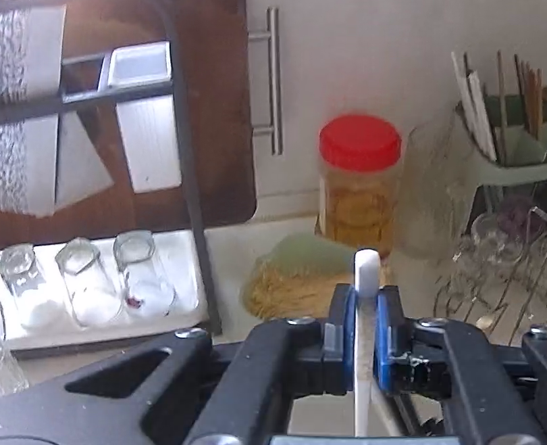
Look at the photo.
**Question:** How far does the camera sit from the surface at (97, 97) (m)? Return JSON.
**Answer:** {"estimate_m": 0.347}

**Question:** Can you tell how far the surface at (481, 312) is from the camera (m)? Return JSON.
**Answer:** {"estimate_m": 0.554}

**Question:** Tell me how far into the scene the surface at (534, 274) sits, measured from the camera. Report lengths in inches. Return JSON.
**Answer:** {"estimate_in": 20.7}

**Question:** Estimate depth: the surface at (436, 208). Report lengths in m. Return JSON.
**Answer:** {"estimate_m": 0.578}

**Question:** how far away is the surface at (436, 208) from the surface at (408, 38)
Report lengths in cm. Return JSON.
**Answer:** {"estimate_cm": 20.4}

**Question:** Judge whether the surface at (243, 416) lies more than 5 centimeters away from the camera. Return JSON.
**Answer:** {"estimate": true}

